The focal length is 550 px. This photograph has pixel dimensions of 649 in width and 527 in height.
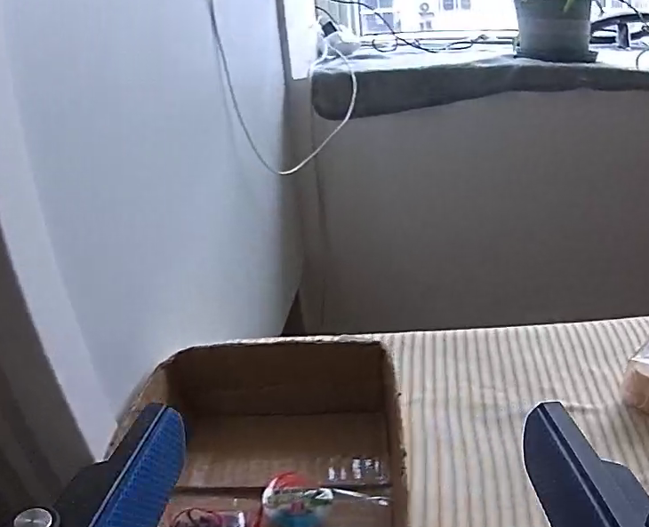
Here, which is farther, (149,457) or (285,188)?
(285,188)

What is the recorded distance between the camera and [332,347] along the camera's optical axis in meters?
0.373

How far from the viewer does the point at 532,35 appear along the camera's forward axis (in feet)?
2.642

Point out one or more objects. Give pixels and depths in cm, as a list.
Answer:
- open brown cardboard box (396,435): 30.3 cm

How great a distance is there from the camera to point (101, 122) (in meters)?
0.319

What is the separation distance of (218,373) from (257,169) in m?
0.338

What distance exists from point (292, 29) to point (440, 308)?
52.8 cm

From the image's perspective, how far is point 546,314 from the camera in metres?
0.896

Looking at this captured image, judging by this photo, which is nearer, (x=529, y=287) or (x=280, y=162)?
(x=280, y=162)

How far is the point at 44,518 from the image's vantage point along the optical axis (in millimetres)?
72

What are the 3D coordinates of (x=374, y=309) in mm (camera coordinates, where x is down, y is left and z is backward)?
(81, -88, -953)

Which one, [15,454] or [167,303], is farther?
[167,303]

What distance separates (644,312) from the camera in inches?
34.10

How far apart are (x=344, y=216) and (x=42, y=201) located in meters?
0.658

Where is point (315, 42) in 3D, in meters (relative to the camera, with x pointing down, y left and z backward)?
(-0.436, 0.022, -1.017)

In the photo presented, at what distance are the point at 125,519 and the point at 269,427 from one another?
12.30 inches

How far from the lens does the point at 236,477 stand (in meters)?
0.340

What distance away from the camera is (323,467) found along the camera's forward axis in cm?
34.5
